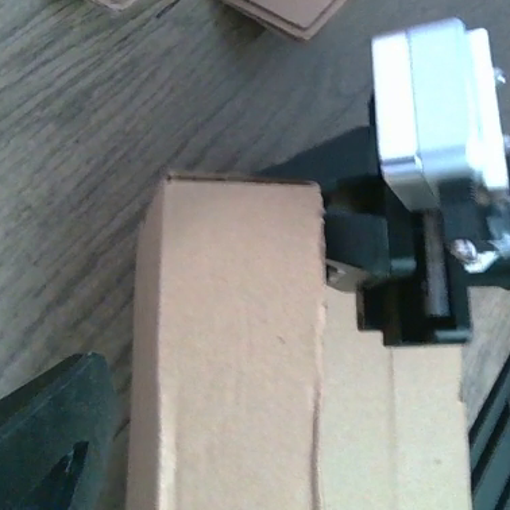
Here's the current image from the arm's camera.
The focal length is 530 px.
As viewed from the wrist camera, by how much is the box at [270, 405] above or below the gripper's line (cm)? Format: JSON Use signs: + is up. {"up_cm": -5.1}
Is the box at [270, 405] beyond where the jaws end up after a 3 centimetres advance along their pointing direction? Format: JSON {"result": true}
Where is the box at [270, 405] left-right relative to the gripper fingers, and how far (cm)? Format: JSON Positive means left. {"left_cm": 1.2}
